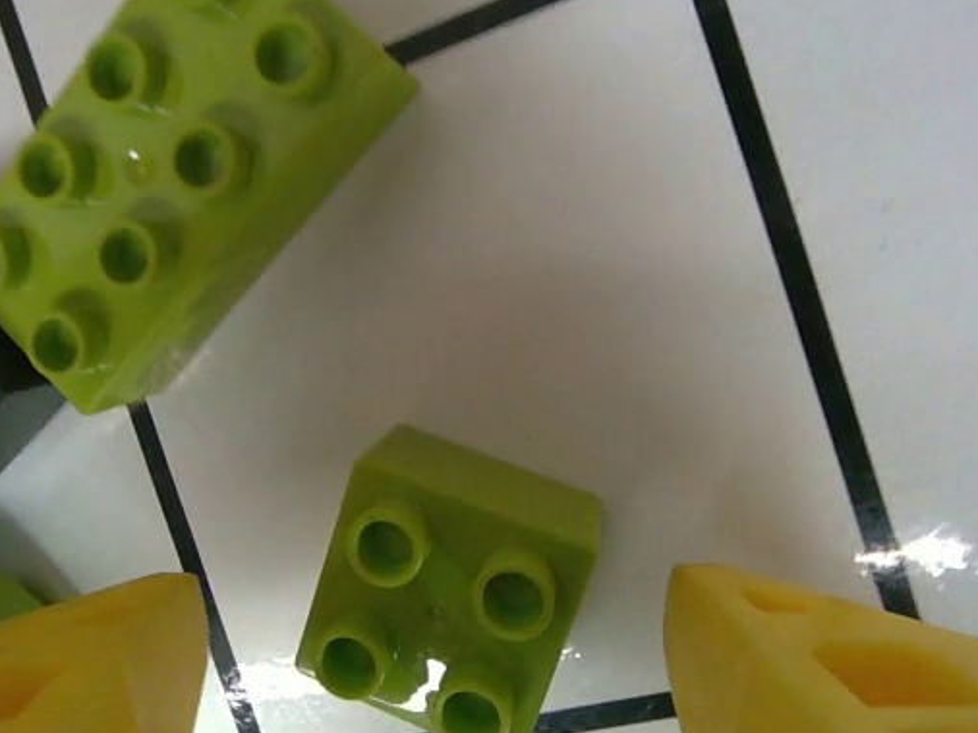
[request] Which half of the photo would you search to find the longer lime brick at (165, 147), right or left?
[reply] left
[request] Which would survive longer if the image were gradually cropped from the left: the longer lime brick at (165, 147) or the small lime brick at (451, 592)?
[reply] the small lime brick
[request] If you crop this photo a little at a time from the bottom edge, which of the small lime brick at (451, 592) or the longer lime brick at (165, 147) gets cut off first?
[reply] the small lime brick
[request] If the picture loses rows of pixels from its bottom, does the small lime brick at (451, 592) outlast the longer lime brick at (165, 147)?
[reply] no
